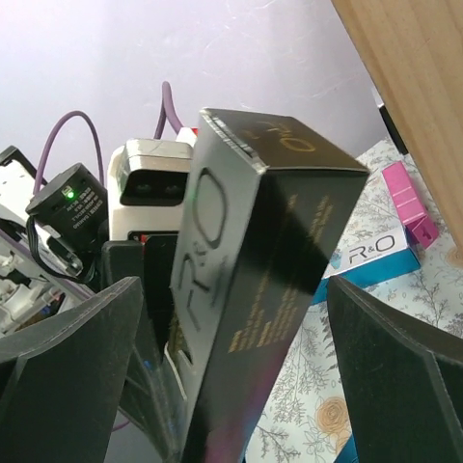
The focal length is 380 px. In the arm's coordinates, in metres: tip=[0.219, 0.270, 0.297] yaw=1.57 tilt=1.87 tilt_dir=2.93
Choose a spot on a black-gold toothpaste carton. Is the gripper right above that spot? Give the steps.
Black-gold toothpaste carton: at (273, 192)
Going straight down, the gripper lands at: (233, 284)
Gap right in the picture ≈ 0.038 m
Gap up in the picture ≈ -0.028 m (measured in the arm's xy plane; from this camera angle, the point appears above the landing spot)
Picture right, in the arm's axes = (cos(yaw), sin(yaw)) = (cos(1.57), sin(1.57)) = (0.001, 1.000)
Picture up, in the arm's axes = (-sin(yaw), cos(yaw)) = (-1.000, 0.001)
Move = gap right · picture right + gap up · picture up = 0.038 · (0.001, 1.000) + (-0.028) · (-1.000, 0.001) = (0.028, 0.038) m
New position = tip + move = (0.219, 0.270) + (0.028, 0.038) = (0.247, 0.308) m
Distance to move = √(0.028² + 0.038²) = 0.047 m
Lined up (within 0.02 m)? 0.047 ≥ 0.02, so no
